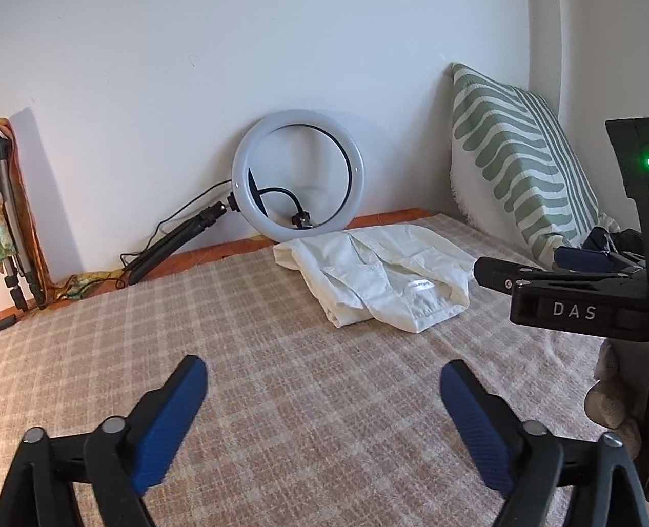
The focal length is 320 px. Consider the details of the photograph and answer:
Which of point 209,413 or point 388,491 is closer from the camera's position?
point 388,491

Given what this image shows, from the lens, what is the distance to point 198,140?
492 millimetres

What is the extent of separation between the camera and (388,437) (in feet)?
0.80

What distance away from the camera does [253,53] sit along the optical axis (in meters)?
0.47

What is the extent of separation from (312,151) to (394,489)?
0.57 meters

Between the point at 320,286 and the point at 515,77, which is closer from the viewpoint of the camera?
the point at 320,286

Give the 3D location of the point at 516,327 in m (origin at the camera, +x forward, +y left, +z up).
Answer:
(0.357, -0.256, -0.083)

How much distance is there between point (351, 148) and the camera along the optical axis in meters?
0.59

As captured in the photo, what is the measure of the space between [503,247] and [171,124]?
2.249 feet

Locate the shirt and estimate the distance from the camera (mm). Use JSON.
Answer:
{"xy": [381, 279], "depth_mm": 412}

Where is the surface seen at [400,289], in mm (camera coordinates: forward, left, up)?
(394, -97, -33)

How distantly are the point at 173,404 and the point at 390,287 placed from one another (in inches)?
13.66

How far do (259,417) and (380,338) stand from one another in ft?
0.56

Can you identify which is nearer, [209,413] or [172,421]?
[172,421]

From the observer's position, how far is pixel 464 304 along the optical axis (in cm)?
39.0

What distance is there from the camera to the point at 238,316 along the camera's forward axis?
39.6cm

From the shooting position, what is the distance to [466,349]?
0.33 m

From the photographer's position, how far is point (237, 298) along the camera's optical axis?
0.43m
